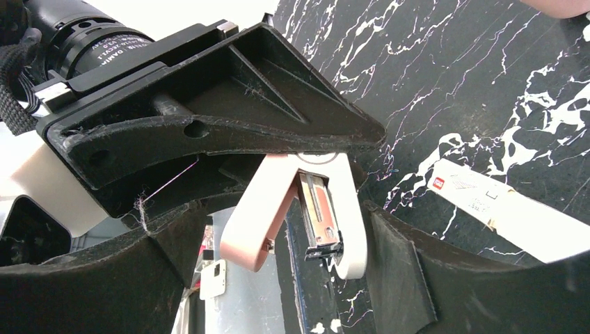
The 3D distance between pixel (376, 103) and pixel (397, 80) comes to 3.6 cm.
Relative to the camera, pixel (476, 168) sits at a depth of 23.1 cm.
The direct distance between pixel (275, 103) and pixel (476, 168) works out to 18.1 cm.
Straight-line distance, pixel (417, 51) to pixel (251, 85): 23.5 cm.
The range from the camera to pixel (397, 80) is 31.9 cm.
Pixel (417, 51) sits 30.1 cm from the camera.
